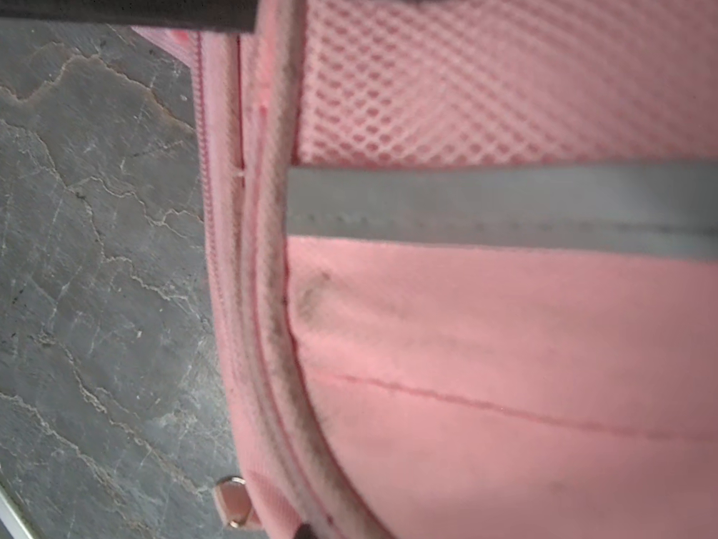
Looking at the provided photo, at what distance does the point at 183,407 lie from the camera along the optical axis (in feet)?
0.675

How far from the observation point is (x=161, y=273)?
0.211 m

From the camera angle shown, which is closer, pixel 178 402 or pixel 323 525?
pixel 323 525

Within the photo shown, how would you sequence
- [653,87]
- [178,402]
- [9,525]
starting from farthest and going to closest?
[9,525] > [178,402] > [653,87]

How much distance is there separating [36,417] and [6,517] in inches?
1.96

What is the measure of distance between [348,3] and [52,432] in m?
0.241

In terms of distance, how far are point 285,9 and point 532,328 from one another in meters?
0.049

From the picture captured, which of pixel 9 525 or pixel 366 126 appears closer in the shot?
pixel 366 126

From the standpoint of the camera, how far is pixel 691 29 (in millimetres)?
54

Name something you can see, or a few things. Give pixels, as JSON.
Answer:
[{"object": "student bag", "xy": [646, 409]}]

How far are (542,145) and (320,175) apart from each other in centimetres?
2.8

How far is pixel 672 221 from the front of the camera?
54 millimetres

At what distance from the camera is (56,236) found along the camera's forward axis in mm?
227

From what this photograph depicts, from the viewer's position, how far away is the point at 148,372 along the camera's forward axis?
8.30 inches

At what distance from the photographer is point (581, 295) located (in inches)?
2.29

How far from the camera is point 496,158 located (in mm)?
58

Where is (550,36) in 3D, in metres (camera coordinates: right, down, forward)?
(0.022, -0.025, 0.056)

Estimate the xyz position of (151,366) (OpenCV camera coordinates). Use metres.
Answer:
(-0.093, 0.040, 0.210)
